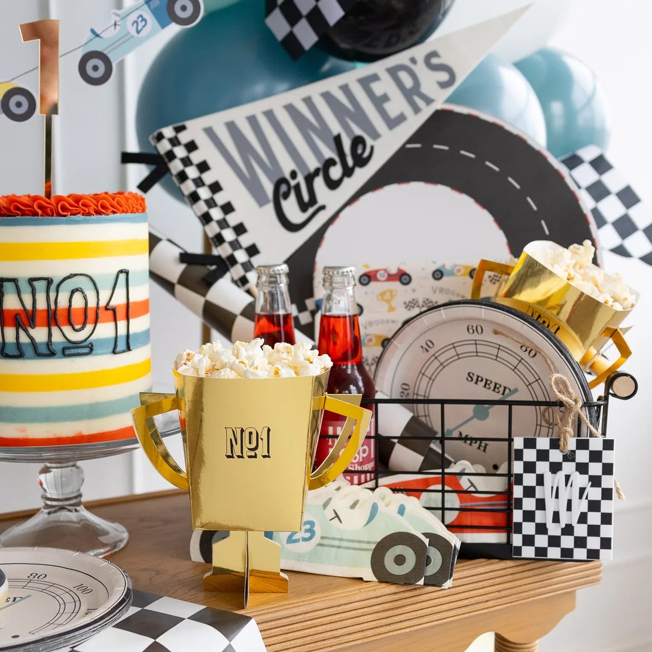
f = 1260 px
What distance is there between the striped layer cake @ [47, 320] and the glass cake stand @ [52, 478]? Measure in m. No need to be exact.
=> approx 0.17m
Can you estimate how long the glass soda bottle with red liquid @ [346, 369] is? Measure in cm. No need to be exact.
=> Roughly 18cm.
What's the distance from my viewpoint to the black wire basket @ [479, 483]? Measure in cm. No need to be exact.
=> 107cm or so.
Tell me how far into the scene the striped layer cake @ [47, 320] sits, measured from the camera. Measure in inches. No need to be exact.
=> Depth: 40in.
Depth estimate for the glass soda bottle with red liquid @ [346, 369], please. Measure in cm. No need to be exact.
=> 108cm from the camera.
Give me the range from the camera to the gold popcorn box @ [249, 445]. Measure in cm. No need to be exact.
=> Around 95cm.
